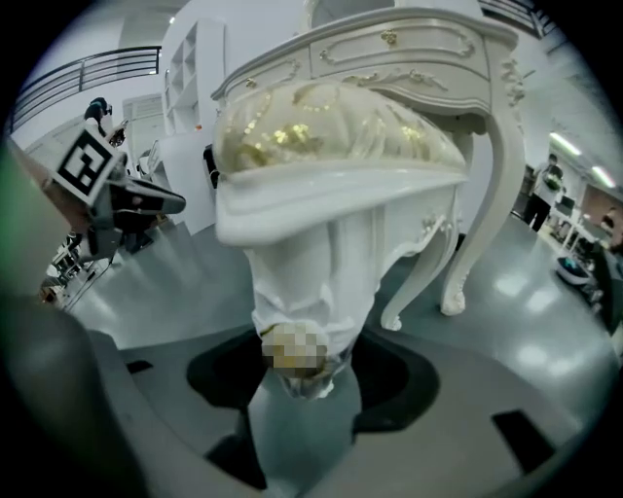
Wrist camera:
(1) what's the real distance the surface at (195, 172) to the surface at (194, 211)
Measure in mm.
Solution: Roughly 281 mm in a straight line.
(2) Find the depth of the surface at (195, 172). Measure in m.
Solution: I'd say 0.799 m.
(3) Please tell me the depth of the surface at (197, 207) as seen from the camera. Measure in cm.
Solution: Close to 89.6 cm.
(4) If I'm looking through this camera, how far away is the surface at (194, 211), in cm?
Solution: I'd say 89.0 cm.
